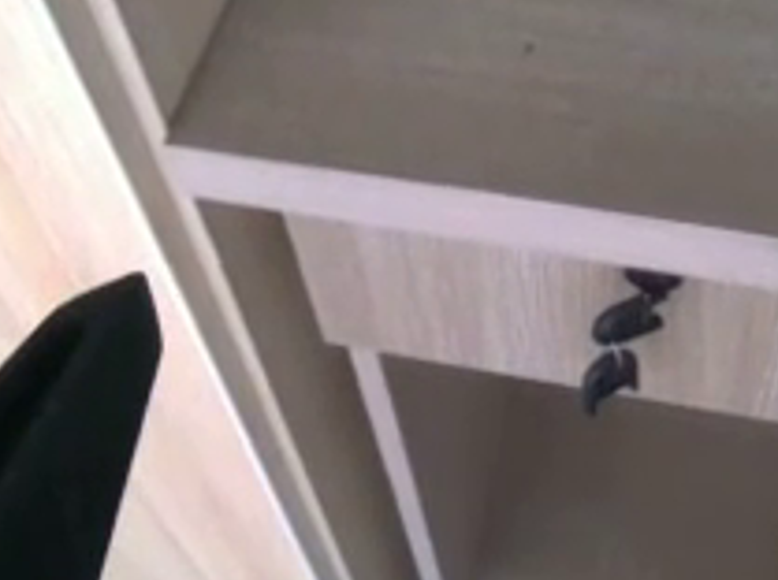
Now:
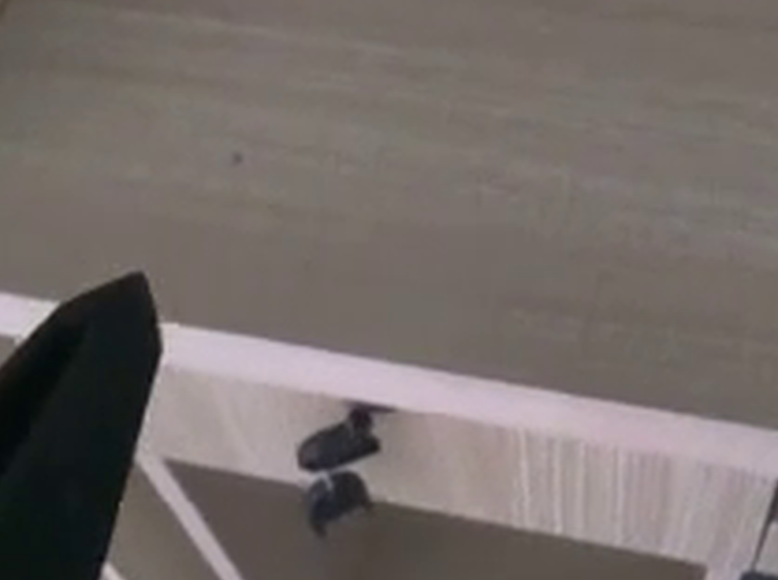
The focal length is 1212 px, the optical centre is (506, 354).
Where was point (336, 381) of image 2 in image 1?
[641, 250]
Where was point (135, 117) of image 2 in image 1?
[426, 9]
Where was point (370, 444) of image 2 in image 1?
[654, 319]
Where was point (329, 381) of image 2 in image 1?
[633, 250]
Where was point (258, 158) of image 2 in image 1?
[551, 46]
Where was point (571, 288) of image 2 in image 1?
out of view
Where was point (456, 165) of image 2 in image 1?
[743, 51]
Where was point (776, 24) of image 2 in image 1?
out of view
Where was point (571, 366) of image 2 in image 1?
out of view
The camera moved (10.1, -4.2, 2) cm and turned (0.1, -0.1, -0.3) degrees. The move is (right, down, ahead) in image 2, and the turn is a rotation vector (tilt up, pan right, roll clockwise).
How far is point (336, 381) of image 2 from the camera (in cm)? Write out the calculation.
Match in image 1: (641, 250)
Lens distortion: small
Corrected for the turn = (641, 250) rotated by (-0.1, 0.1, 0.3) degrees = (644, 253)
Disparity in x = 644 − 336 = 308 px
Pixels from centre = 644 − 506 = 138 px
Depth = (focal length × move right − pixels from centre × move ahead) ÷ disparity = (1212 × 10.1 − 138 × 2) ÷ 308 = (12241.2 − 276) ÷ 308 = 11965.2 ÷ 308 = 38.8 cm
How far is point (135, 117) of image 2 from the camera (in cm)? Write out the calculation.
Match in image 1: (426, 9)
Lens distortion: small
Corrected for the turn = (426, 9) rotated by (-0.1, 0.1, 0.3) degrees = (430, 11)
Disparity in x = 430 − 135 = 295 px
Pixels from centre = 430 − 506 = -76 px
Depth = (focal length × move right − pixels from centre × move ahead) ÷ disparity = (1212 × 10.1 − (-76) × 2) ÷ 295 = (12241.2 − (-152)) ÷ 295 = 12393.2 ÷ 295 = 42.0 cm
